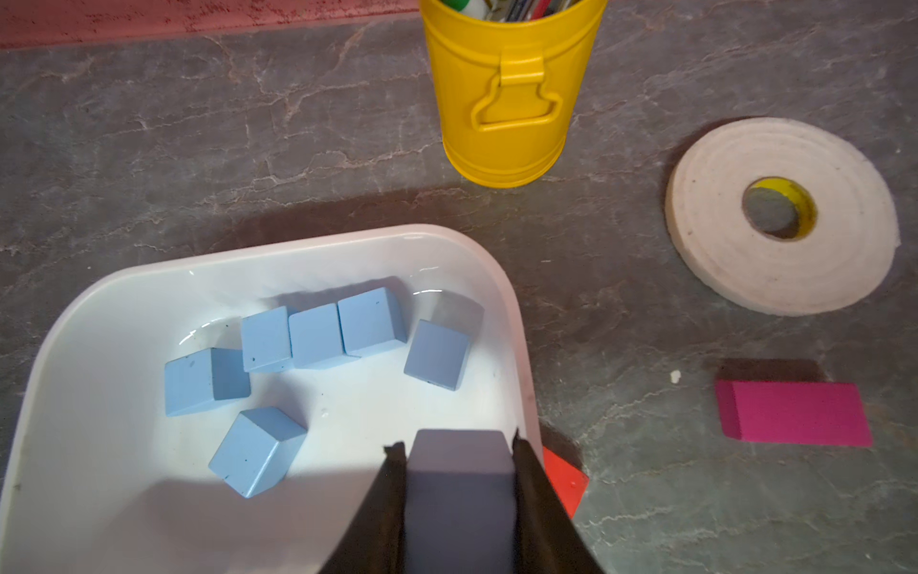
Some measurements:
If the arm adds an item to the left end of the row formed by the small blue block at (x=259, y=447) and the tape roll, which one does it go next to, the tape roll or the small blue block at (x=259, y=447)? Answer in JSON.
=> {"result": "the small blue block"}
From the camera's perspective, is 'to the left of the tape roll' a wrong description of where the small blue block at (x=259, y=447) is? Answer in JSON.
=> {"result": "no"}
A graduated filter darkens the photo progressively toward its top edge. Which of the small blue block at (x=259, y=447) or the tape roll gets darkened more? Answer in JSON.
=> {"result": "the tape roll"}
